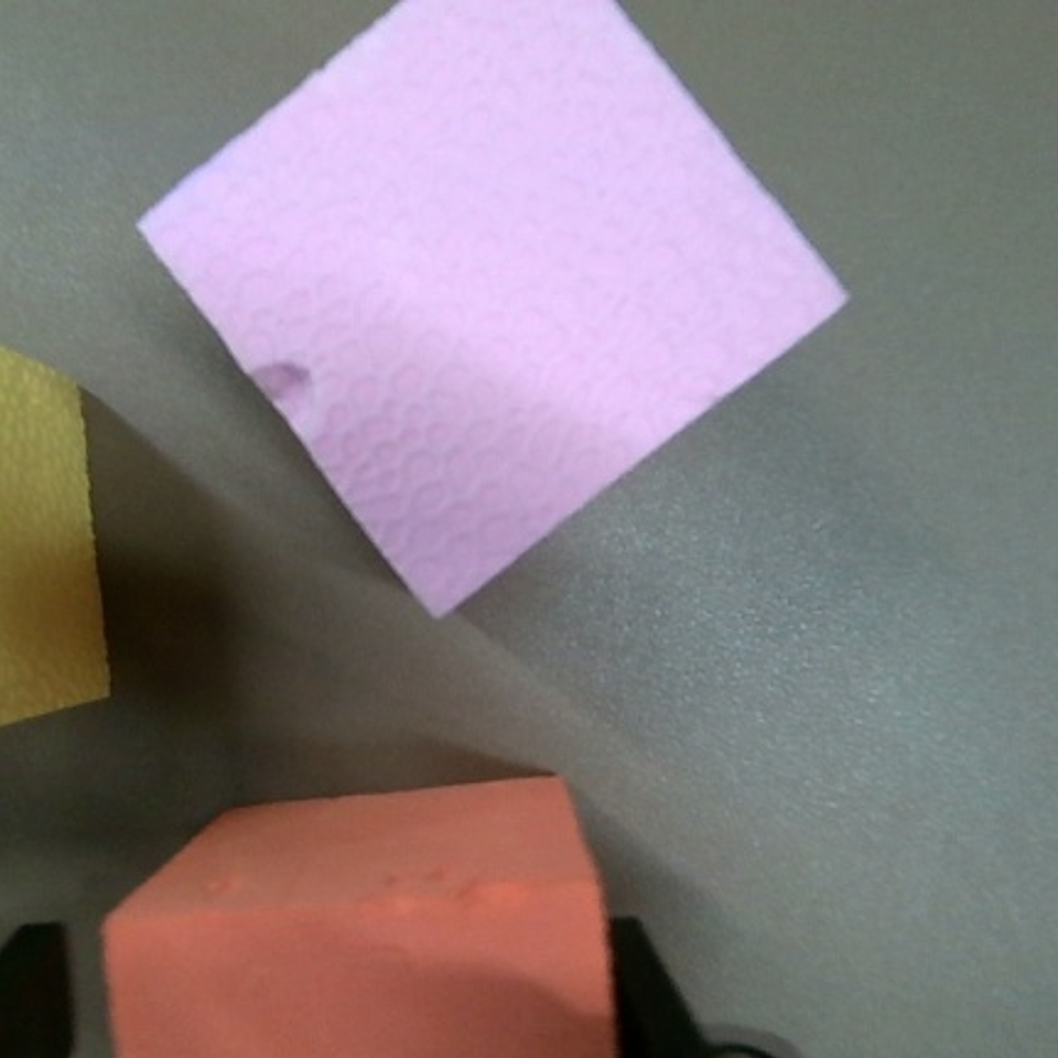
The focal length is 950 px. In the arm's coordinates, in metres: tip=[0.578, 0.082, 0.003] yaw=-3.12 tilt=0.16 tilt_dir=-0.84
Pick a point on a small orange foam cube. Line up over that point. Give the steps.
Small orange foam cube: pixel (359, 980)
Where the gripper would land: (332, 938)
Gap right in the image: about 0.011 m
Gap up in the image: about 0.013 m (measured parallel to the ground, though from here the point appears below the landing spot)
Image right, in the arm's axes = (cos(yaw), sin(yaw)) = (cos(-3.12), sin(-3.12)) = (-1.000, -0.022)
Image up, in the arm's axes = (-sin(yaw), cos(yaw)) = (0.022, -1.000)
Move = gap right * image right + gap up * image up = 0.011 * (-1.000, -0.022) + 0.013 * (0.022, -1.000) = (-0.011, -0.013) m
Target = tip + move = (0.578, 0.082) + (-0.011, -0.013) = (0.567, 0.069) m
Length of the move = sqrt((-0.011)^2 + (-0.013)^2) = 0.017 m
Already lined up (within 0.02 m)? 0.017 < 0.02, so yes
